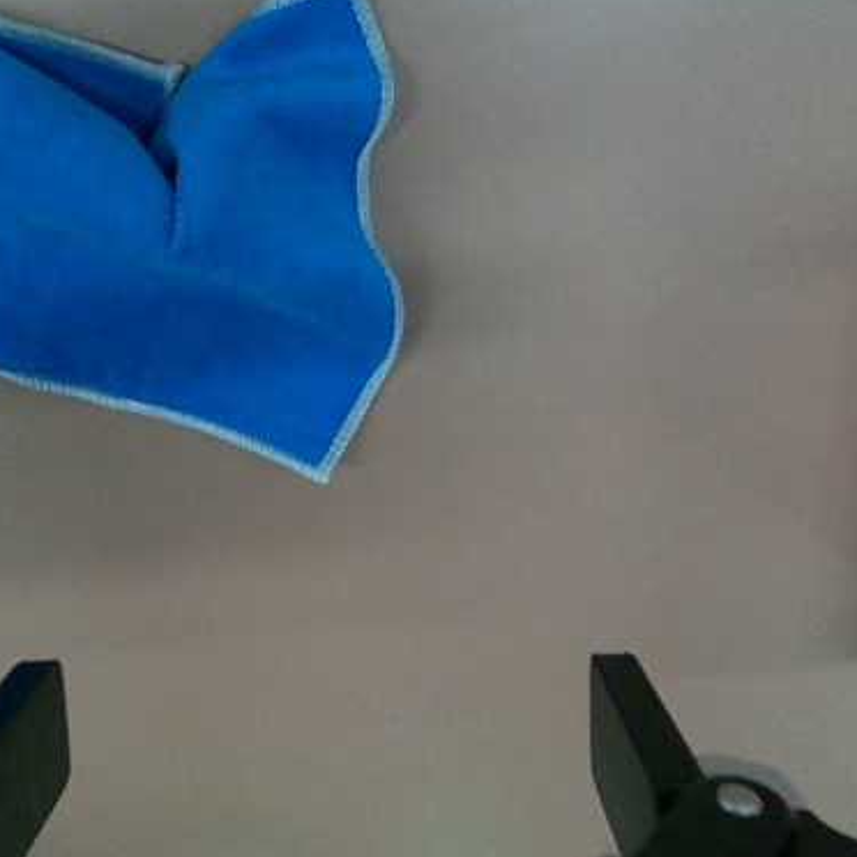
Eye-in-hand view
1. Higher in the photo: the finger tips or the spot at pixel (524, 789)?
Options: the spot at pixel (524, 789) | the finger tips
the finger tips
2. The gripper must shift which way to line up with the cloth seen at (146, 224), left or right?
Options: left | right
left
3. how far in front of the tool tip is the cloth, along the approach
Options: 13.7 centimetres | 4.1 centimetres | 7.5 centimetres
13.7 centimetres
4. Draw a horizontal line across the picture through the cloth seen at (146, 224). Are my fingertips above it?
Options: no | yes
no
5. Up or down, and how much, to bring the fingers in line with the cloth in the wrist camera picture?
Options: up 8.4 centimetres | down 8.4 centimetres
up 8.4 centimetres
